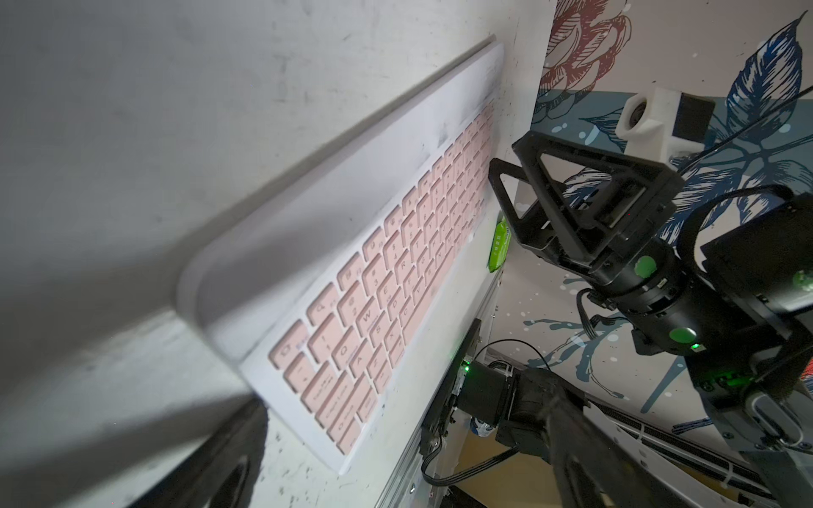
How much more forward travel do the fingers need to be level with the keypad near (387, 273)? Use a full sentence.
The forward offset of the keypad near (387, 273) from the gripper's fingertips along the gripper's axis is 6.3 cm.
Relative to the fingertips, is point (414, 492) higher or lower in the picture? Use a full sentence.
In the picture, point (414, 492) appears lower than the fingertips.
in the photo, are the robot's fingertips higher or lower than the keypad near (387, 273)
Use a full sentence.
The robot's fingertips are lower in the photo.
